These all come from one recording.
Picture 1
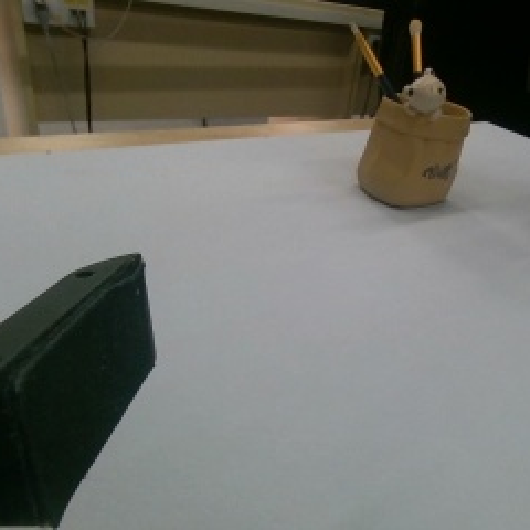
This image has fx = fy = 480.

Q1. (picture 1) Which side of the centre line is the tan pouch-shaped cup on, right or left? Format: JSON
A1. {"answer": "right"}

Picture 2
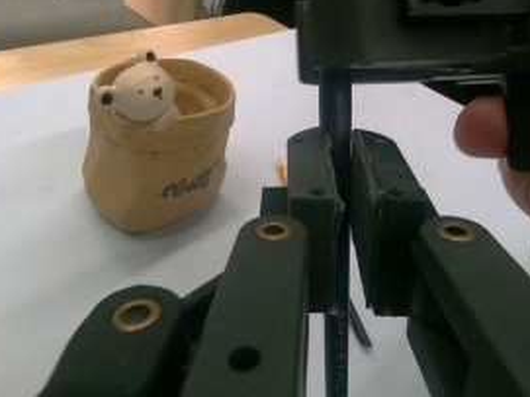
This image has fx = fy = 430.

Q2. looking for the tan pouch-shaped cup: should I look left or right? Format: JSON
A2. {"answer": "left"}

